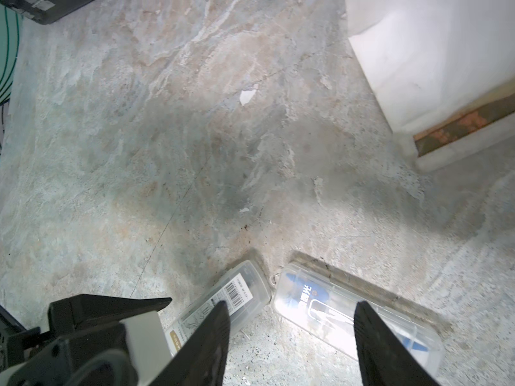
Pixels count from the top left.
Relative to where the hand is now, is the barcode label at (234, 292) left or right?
Left.
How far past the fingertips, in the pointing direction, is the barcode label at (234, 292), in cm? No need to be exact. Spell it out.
Eight centimetres.
